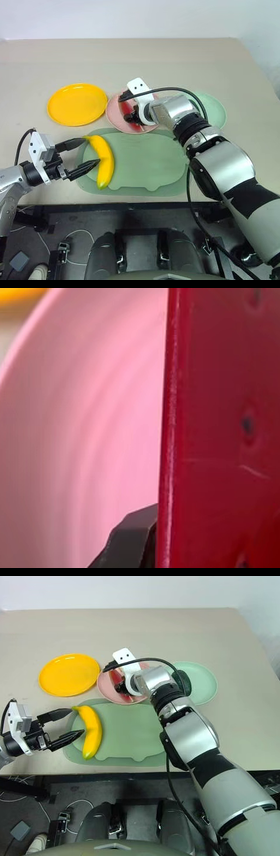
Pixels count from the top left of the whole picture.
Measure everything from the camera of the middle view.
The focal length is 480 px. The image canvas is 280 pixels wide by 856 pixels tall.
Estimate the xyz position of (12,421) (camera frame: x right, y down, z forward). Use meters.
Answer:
(-0.034, -0.001, 0.141)

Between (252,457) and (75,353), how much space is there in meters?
0.09

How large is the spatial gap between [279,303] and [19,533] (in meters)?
0.10

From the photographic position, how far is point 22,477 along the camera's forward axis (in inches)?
5.45

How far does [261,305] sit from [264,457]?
0.02 m

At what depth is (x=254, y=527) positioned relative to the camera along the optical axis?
0.06 m

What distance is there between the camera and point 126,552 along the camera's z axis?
0.07 meters

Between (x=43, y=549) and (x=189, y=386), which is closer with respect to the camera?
(x=189, y=386)

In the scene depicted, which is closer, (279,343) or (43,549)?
(279,343)

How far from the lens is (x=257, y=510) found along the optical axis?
6.1cm

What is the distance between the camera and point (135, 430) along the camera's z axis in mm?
138

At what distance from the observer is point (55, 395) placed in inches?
5.65

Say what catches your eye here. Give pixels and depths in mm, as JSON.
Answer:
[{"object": "watermelon wedge", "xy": [264, 497], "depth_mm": 62}]

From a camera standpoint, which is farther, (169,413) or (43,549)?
(43,549)

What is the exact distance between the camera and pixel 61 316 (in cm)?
14.3

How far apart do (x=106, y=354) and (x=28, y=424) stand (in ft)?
0.10

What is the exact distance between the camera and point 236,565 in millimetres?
59

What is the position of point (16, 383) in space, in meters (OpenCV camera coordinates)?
(-0.033, -0.012, 0.142)
